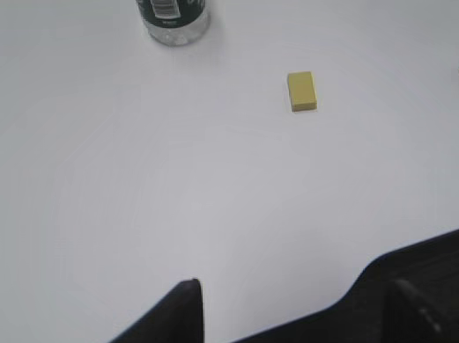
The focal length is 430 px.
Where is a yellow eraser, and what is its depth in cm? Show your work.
Location: (300, 83)
Edges: (299, 72), (305, 110)
Size in pixels = sqrt((305 - 299)**2 + (110 - 72)**2) = 38 px
Real size ~ 3.5 cm
Distance = focal length * real size / size in pixels = 430 * 3.5 / 38 = 39.6 cm
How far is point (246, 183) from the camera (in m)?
0.355
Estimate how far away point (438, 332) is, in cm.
8.9
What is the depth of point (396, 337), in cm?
10.5
